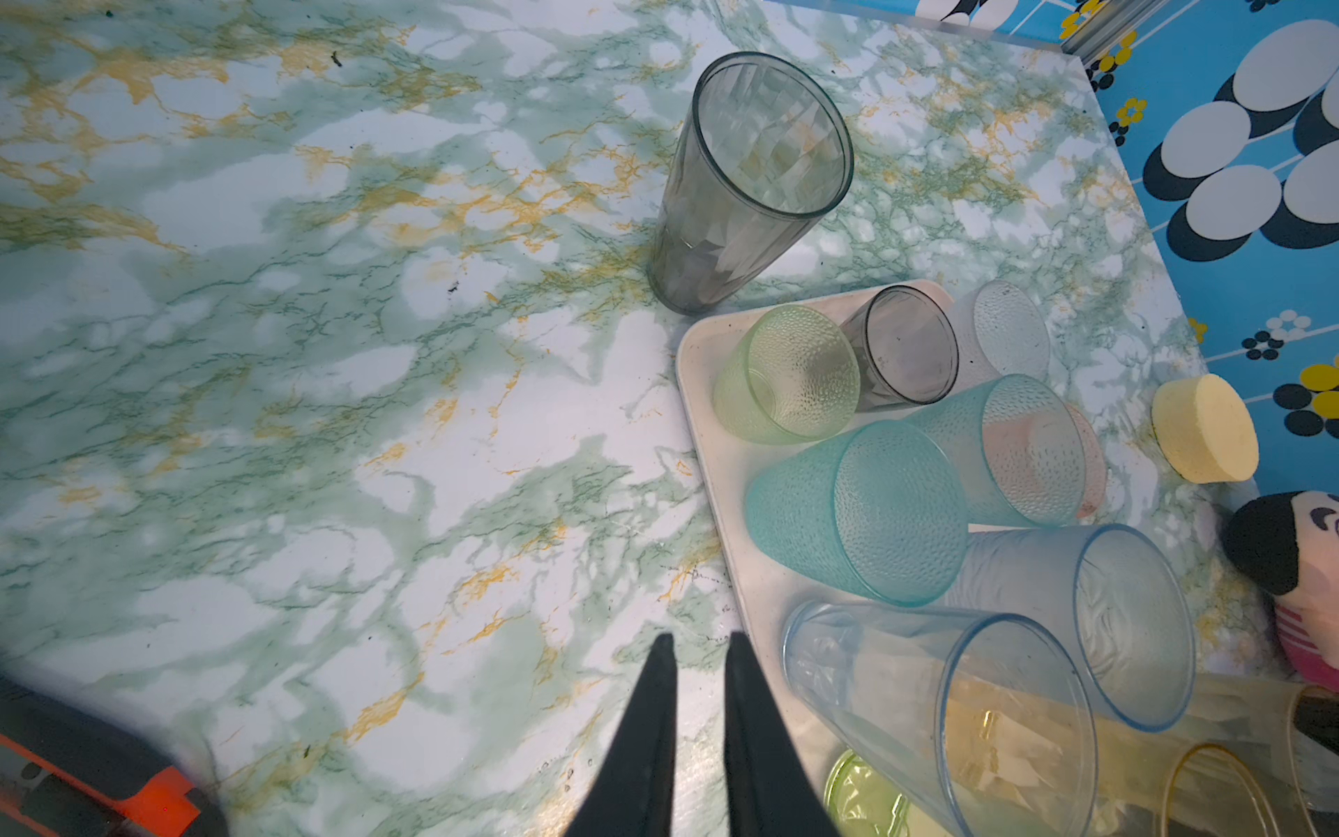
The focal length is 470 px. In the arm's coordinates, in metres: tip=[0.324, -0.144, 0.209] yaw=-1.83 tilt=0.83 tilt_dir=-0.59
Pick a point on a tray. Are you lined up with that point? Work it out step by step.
Tray: at (774, 588)
Going straight down, the gripper lands at: (578, 584)
Error right in the picture ≈ 0.125 m
Error up in the picture ≈ -0.005 m
Picture right, in the arm's axes = (cos(yaw), sin(yaw)) = (cos(-1.83), sin(-1.83)) = (-0.256, -0.967)
Picture up, in the arm's axes = (-sin(yaw), cos(yaw)) = (0.967, -0.256)
Move = error right · picture right + error up · picture up = 0.125 · (-0.256, -0.967) + (-0.005) · (0.967, -0.256) = (-0.037, -0.120) m
New position = tip + move = (0.324, -0.144) + (-0.037, -0.120) = (0.287, -0.264) m
Distance to move = √((-0.037)² + (-0.120)²) = 0.126 m
Lined up (within 0.02 m)? 0.126 ≥ 0.02, so no
